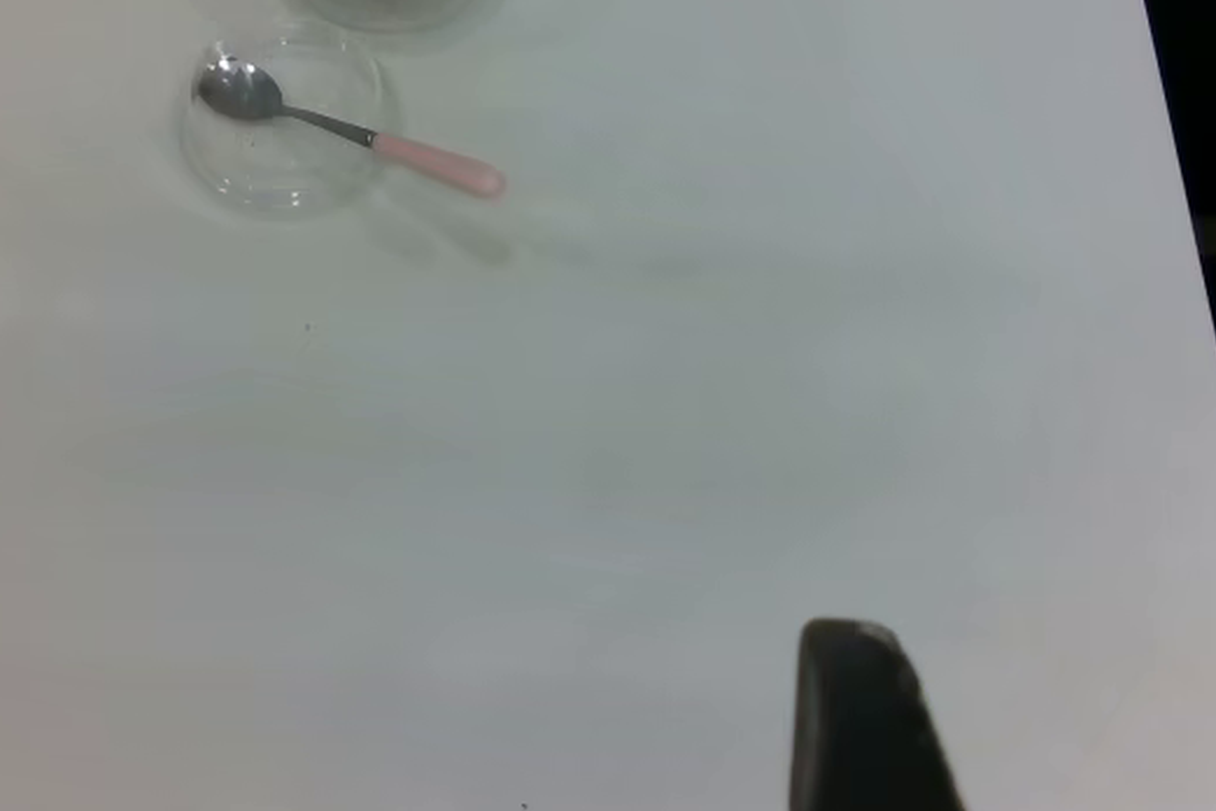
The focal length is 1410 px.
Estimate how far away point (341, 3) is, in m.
0.583
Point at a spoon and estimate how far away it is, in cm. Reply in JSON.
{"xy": [234, 87], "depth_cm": 55.9}
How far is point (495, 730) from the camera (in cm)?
45.0
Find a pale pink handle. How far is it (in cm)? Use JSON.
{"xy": [455, 168], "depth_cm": 54.4}
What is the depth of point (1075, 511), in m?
0.494
